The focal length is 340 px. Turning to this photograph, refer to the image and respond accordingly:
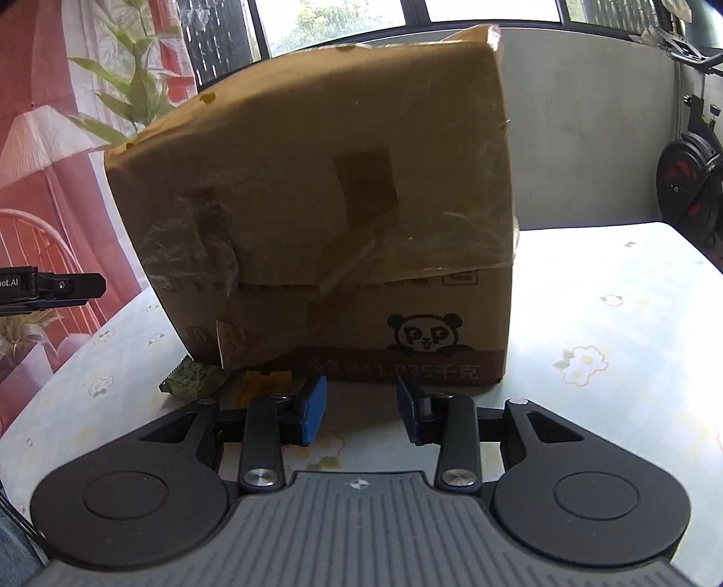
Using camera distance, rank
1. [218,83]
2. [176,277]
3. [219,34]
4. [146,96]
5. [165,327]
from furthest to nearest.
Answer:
[219,34] > [146,96] > [165,327] > [176,277] > [218,83]

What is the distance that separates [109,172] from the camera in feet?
0.653

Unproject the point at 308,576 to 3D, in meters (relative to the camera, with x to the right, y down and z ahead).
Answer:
(-0.007, 0.038, 0.034)

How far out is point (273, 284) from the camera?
204 millimetres

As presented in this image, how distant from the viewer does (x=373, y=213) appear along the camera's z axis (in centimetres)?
16.6

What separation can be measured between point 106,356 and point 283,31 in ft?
5.090

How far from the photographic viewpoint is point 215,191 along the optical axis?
182mm

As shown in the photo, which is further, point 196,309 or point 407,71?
point 196,309

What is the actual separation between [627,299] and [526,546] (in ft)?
1.013

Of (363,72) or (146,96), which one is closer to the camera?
(363,72)

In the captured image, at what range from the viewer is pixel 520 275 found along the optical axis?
0.321m

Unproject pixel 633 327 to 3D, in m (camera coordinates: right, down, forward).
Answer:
(0.230, 0.024, 0.214)

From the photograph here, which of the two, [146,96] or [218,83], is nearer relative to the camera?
[218,83]

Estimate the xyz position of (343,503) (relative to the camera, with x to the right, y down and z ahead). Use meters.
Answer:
(-0.003, 0.035, 0.050)

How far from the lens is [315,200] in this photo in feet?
0.558

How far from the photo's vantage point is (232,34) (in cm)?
120.8

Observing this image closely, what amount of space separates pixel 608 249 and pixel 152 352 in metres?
0.565

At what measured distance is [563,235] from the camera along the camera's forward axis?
377 mm

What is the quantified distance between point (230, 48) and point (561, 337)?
1832mm

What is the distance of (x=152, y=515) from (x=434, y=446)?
0.177 meters

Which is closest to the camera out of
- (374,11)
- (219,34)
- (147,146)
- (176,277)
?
(147,146)

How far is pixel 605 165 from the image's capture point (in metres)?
1.170

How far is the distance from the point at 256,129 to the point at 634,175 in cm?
177.8
